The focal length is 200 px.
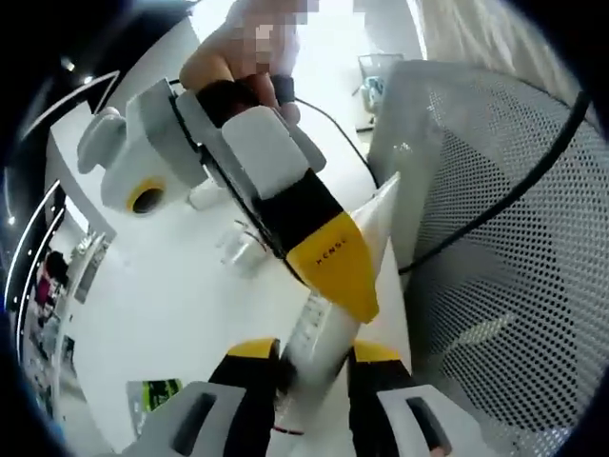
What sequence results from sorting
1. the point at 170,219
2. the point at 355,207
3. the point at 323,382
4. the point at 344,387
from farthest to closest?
1. the point at 170,219
2. the point at 355,207
3. the point at 344,387
4. the point at 323,382

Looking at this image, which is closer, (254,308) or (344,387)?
(344,387)

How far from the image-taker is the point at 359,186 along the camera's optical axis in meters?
0.347

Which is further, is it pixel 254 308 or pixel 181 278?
pixel 181 278

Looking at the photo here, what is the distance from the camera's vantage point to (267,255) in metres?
0.255

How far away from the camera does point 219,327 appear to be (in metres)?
0.202

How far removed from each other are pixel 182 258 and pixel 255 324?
0.226 metres

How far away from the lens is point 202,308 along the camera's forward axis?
22.5 centimetres

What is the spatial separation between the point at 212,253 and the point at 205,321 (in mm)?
126

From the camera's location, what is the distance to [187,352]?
0.181 meters

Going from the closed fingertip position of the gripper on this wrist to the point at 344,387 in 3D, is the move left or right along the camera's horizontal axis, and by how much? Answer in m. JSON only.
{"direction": "right", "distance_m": 0.028}

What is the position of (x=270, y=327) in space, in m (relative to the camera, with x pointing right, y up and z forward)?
(-0.044, -0.080, 0.191)

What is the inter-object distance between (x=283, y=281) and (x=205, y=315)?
0.112 meters

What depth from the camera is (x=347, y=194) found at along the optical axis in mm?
333

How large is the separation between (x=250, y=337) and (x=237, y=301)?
54 mm

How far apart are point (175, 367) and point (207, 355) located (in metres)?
0.056

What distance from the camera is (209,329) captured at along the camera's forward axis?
20.0 cm

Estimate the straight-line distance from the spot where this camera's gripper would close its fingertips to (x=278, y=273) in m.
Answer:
0.124

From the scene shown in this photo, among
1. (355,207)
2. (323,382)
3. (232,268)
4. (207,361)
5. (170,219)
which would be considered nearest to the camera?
(323,382)

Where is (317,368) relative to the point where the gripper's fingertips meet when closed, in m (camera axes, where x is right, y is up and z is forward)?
(0.004, -0.007, -0.040)

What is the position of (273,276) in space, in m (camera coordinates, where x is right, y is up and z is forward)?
(-0.049, -0.034, 0.239)

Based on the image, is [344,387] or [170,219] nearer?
[344,387]

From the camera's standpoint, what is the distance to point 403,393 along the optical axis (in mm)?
53

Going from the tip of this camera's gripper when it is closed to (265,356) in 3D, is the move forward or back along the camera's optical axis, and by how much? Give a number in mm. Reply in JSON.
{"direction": "back", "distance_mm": 37}

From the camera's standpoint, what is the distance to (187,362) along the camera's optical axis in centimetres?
17.2

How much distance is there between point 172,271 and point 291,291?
0.800 feet

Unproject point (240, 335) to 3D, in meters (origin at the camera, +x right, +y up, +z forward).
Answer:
(-0.079, -0.093, 0.190)
